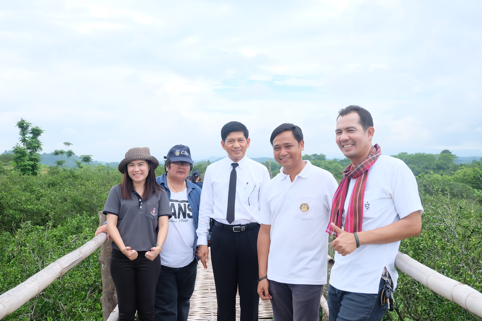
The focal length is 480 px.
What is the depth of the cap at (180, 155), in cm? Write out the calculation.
Edges: (164, 158), (193, 161)
Actual span ≈ 19.6 cm
Span in the image = √((193 - 164)² + (161 - 158)²) = 29 px
Depth = focal length · actual span / span in the image = 480 · 19.6 / 29 = 324.4 cm
